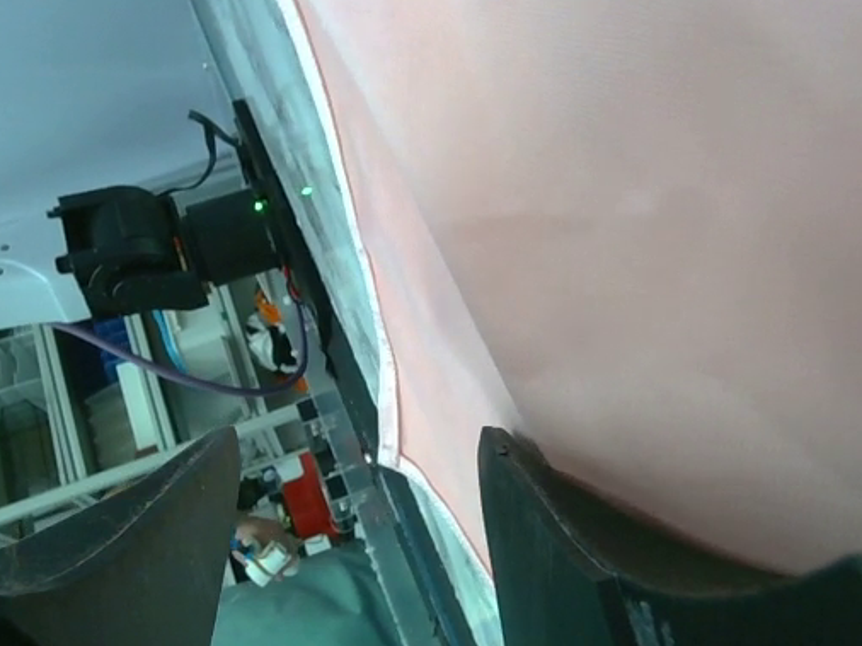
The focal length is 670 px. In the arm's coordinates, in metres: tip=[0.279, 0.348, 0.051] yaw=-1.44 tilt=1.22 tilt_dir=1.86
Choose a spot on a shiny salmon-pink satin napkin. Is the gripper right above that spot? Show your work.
Shiny salmon-pink satin napkin: at (636, 161)
Spot straight below the gripper: (491, 394)
Error right in the picture ≈ 0.015 m
Error up in the picture ≈ 0.084 m
Picture right, in the arm's axes = (cos(yaw), sin(yaw)) = (cos(-1.44), sin(-1.44)) = (0.130, -0.991)
Picture up, in the arm's axes = (-sin(yaw), cos(yaw)) = (0.991, 0.130)
Move = error right * picture right + error up * picture up = 0.015 * (0.130, -0.991) + 0.084 * (0.991, 0.130) = (0.085, -0.004) m
Target = tip + move = (0.279, 0.348) + (0.085, -0.004) = (0.364, 0.344) m
Distance to move = sqrt(0.085^2 + (-0.004)^2) = 0.085 m
Lined up (within 0.02 m)? 0.085 >= 0.02, so no
